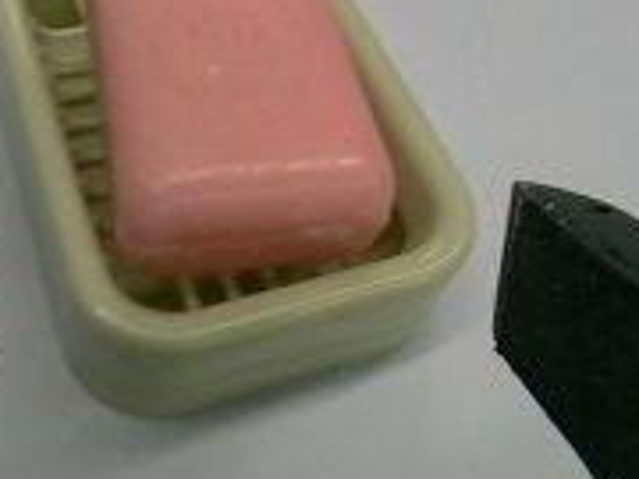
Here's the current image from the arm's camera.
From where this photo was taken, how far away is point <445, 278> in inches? It's about 6.2 inches away.
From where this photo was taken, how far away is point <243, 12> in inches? It's about 6.3 inches away.
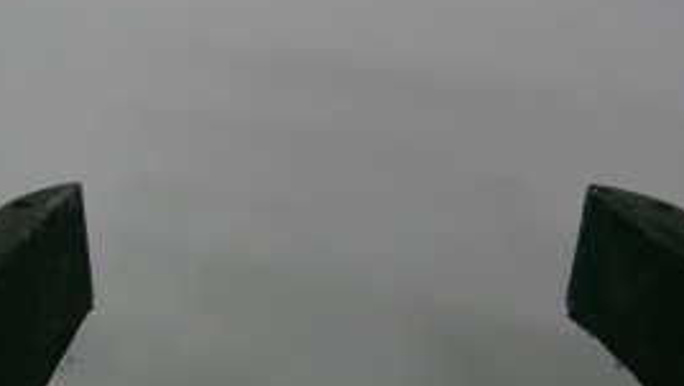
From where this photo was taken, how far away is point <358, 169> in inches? It's about 5.7 inches away.
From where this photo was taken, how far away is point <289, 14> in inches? It's about 6.8 inches away.
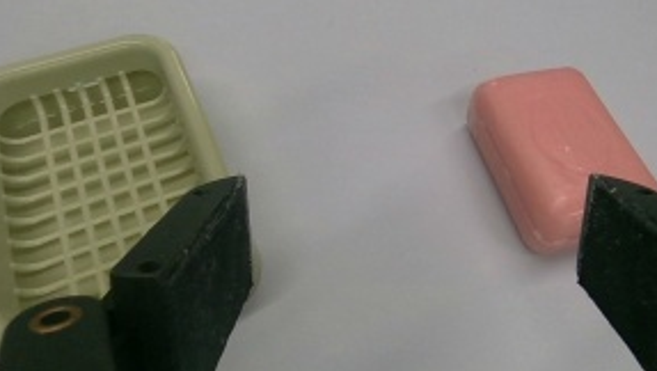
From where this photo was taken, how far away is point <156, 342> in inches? It's about 2.8 inches away.
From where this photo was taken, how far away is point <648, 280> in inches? It's about 3.0 inches away.
